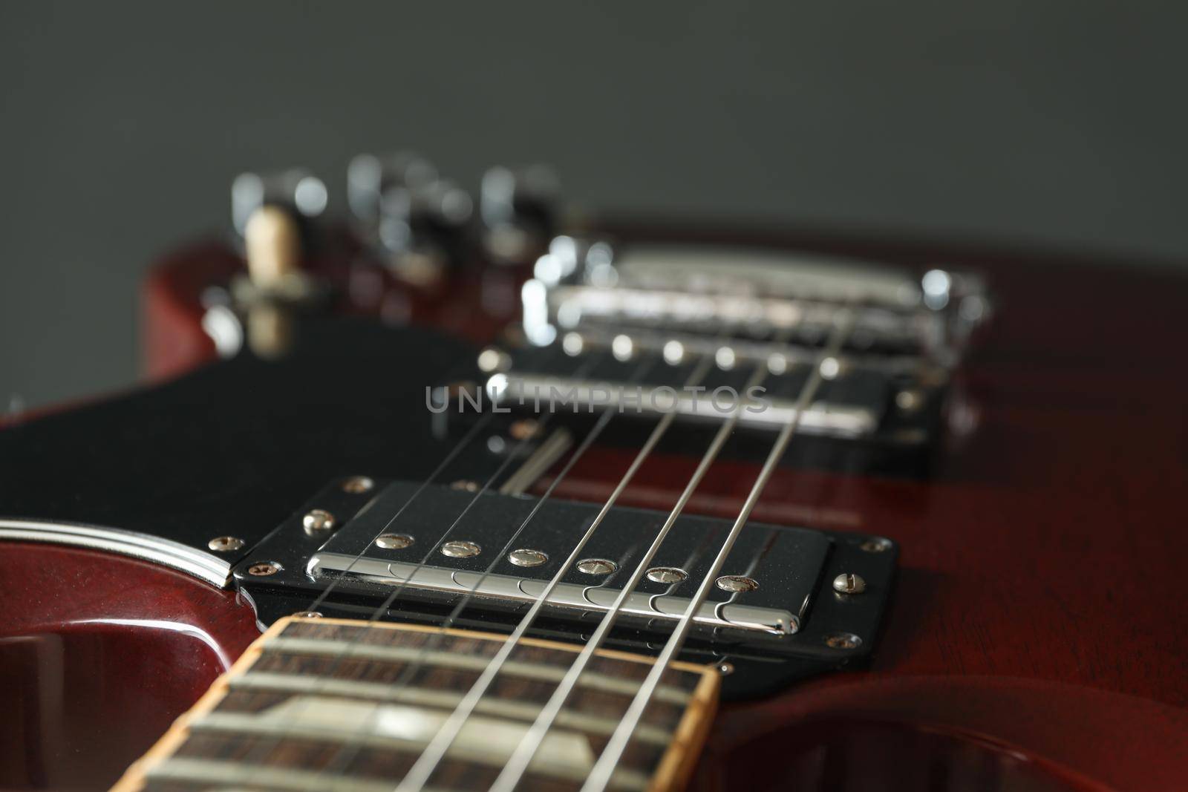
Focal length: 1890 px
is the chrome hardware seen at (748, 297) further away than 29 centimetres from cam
yes
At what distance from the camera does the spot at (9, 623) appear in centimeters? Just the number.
27.9
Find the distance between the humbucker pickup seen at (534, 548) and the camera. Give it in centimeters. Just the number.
26.8
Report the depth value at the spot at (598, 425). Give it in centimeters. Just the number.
31.9
